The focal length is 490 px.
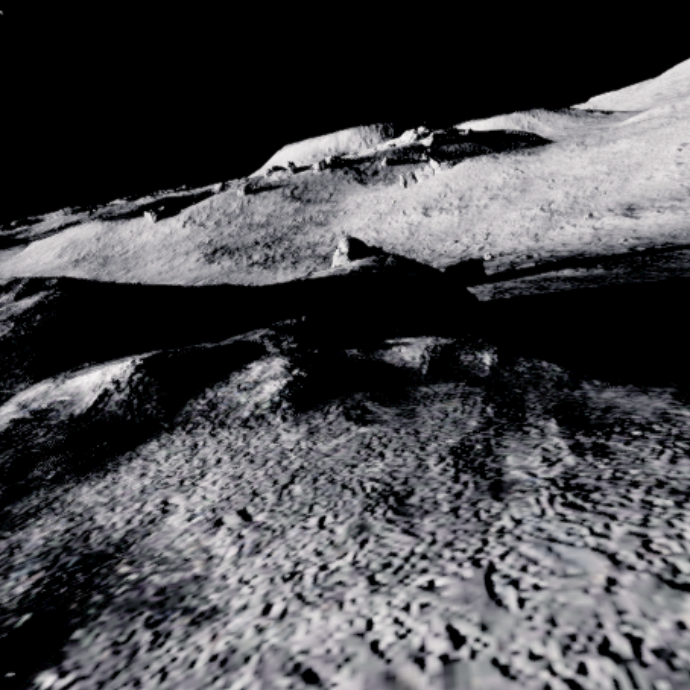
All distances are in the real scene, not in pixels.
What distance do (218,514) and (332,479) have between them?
47cm

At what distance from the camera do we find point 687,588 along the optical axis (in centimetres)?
98

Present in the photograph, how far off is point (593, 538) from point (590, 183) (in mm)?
57136

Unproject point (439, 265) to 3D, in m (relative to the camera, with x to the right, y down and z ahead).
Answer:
(6.96, -5.51, 35.02)

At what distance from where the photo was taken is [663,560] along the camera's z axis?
1.09 meters

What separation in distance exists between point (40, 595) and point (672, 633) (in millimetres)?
1864

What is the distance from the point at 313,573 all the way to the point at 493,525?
57 cm

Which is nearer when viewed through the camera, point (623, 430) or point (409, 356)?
point (623, 430)

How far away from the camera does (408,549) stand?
1.42 meters

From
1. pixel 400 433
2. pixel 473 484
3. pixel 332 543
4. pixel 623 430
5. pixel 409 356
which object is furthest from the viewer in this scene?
pixel 409 356

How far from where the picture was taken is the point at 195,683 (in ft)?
3.67

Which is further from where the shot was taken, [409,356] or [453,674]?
[409,356]

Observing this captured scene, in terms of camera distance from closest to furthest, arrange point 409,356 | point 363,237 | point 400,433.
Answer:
point 400,433 → point 409,356 → point 363,237

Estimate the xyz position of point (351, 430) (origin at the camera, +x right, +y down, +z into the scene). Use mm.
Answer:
(46, 450, 2468)

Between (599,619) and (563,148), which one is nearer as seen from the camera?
(599,619)

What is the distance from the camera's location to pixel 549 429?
206 centimetres

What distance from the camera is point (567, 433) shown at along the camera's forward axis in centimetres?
198

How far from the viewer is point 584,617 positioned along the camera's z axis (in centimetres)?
98

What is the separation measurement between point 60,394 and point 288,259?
198ft

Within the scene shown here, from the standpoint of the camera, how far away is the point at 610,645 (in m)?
0.90

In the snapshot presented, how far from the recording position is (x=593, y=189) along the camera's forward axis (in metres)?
47.9

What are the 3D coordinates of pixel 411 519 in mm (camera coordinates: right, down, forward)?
(229, 595, 1580)

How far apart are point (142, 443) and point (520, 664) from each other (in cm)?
250
